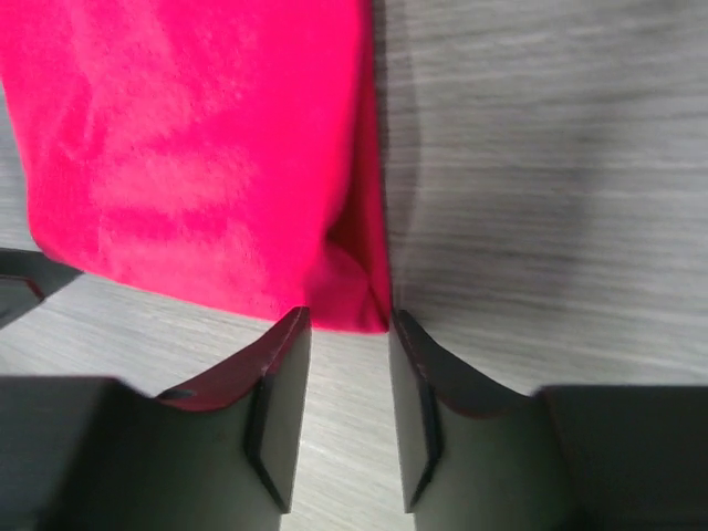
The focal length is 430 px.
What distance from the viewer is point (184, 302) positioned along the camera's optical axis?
219mm

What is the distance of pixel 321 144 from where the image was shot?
0.130 m

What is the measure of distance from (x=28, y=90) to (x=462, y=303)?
22.3 cm

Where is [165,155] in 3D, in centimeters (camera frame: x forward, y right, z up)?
(16.7, -7.4, 4.2)

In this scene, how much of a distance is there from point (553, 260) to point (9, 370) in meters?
0.531

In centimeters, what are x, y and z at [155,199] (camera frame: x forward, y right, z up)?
(17.8, -8.3, 2.7)

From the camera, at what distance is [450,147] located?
11.9 centimetres

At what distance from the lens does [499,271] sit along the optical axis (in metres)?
0.126

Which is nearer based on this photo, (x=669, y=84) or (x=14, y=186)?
(x=669, y=84)

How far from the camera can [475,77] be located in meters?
0.108

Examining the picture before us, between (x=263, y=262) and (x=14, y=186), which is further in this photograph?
(x=14, y=186)

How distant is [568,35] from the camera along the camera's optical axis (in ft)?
0.312

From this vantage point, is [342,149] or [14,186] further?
[14,186]

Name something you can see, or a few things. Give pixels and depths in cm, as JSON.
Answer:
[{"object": "cloth", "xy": [349, 299], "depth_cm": 14.7}]

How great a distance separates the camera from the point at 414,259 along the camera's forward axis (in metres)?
0.139

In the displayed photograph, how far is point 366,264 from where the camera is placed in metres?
0.142

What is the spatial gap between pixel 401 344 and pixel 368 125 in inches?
2.46
